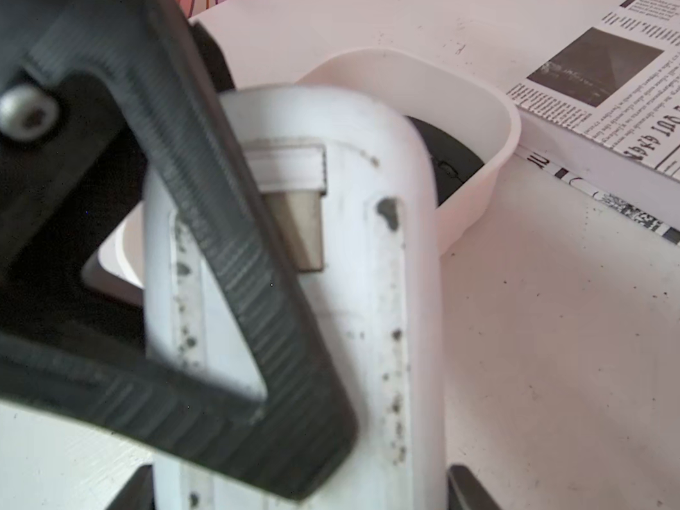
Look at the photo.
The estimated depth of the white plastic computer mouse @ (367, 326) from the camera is 7 cm.
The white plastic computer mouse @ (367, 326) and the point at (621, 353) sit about 23 cm from each other.
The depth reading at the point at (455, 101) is 32 cm.
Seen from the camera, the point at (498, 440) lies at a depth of 23 cm.
